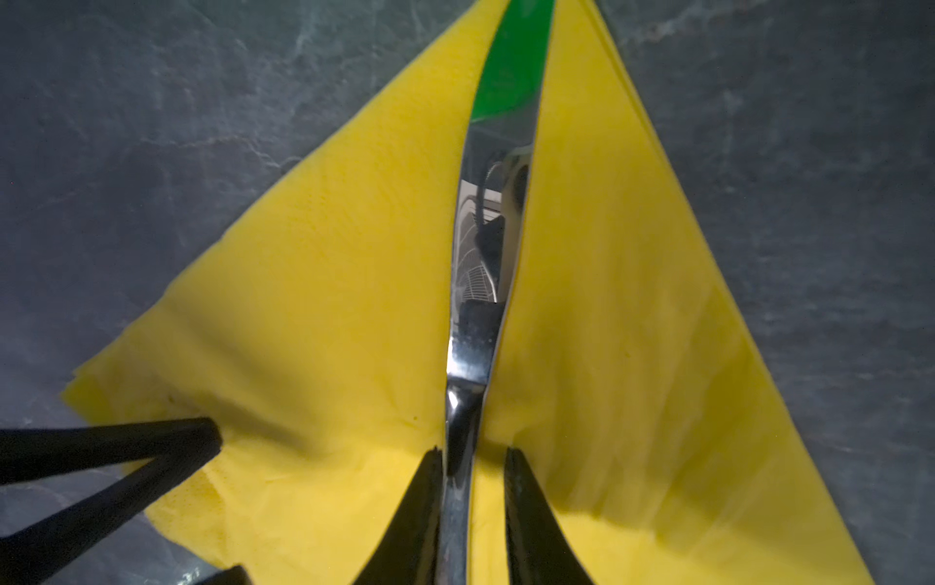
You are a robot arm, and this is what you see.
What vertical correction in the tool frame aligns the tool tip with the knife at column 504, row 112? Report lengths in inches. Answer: Up by 3.4 in.
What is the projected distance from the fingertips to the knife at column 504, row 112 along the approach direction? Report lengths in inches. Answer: 0.8 in.
